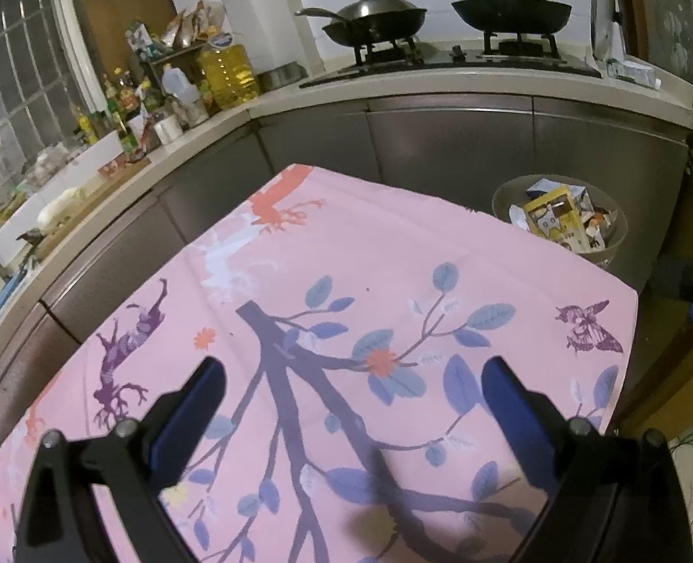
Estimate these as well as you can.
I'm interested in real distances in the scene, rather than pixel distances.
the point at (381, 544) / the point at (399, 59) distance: 96 cm
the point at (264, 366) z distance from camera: 28 cm
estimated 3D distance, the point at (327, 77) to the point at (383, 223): 62 cm
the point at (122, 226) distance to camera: 58 cm
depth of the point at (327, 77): 74 cm
